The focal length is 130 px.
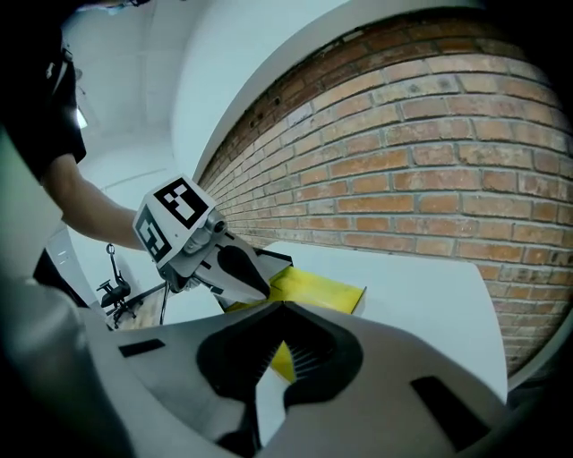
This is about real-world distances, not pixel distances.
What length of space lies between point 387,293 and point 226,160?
108.7cm

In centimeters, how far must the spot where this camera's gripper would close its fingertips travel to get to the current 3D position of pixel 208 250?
10.9

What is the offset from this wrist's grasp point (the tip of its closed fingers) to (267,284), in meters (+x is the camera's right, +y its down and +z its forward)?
(-0.025, 0.021, 0.081)

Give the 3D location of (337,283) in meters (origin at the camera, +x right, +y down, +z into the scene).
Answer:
(0.096, 0.100, 0.253)

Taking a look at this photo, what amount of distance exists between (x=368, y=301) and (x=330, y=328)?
23.9 centimetres

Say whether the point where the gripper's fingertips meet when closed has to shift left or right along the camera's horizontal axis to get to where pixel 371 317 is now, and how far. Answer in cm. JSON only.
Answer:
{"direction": "right", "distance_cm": 15.7}

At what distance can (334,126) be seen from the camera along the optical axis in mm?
336

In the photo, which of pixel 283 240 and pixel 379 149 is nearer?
pixel 379 149

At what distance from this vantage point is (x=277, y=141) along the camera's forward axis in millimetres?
502

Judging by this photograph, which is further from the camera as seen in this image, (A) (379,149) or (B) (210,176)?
(B) (210,176)

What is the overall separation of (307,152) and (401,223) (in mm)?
375

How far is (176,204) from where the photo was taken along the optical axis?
11.4cm

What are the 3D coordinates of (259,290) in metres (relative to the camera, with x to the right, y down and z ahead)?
(-0.040, 0.077, 0.172)

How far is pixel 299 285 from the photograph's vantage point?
329 millimetres

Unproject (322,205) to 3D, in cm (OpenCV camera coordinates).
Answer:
(12.1, -10.0, 47.2)

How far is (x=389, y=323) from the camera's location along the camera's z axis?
17.4 centimetres

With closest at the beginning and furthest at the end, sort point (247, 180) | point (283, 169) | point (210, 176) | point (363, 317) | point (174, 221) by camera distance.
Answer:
point (174, 221) < point (363, 317) < point (283, 169) < point (247, 180) < point (210, 176)

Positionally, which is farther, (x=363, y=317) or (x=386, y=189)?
(x=386, y=189)

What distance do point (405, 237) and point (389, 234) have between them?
44 millimetres

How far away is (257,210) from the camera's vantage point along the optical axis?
78.2 centimetres

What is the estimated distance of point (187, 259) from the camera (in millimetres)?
128

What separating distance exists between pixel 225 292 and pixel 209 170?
4.477 feet

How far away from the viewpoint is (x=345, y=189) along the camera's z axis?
395 mm

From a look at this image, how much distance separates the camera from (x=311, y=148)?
0.419m

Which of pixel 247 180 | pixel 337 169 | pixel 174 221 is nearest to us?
pixel 174 221

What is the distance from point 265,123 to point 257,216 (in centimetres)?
50.0

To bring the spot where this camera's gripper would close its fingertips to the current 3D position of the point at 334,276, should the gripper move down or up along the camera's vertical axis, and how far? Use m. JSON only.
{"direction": "down", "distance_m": 0.066}
